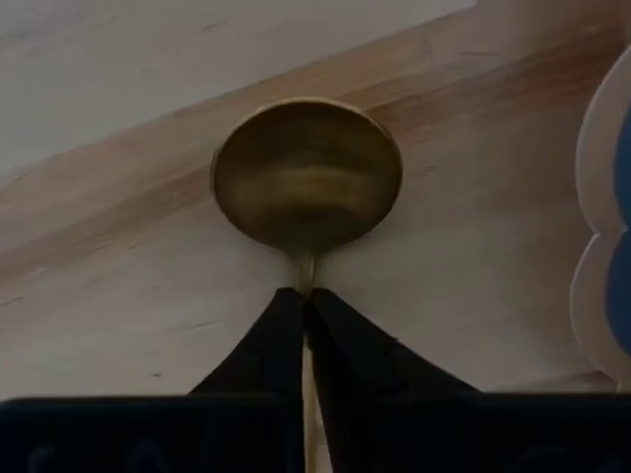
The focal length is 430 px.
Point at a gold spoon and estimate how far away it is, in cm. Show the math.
Pixel: (308, 166)
Edge pixels: (249, 235), (365, 115)
Size in pixels = √((365 - 249)² + (235 - 115)²) = 167 px
Physical size ≈ 3.6 cm
Depth = focal length · physical size / size in pixels = 430 · 3.6 / 167 = 9.3 cm
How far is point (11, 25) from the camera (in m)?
0.09
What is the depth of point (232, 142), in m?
0.09
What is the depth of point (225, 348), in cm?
11.4
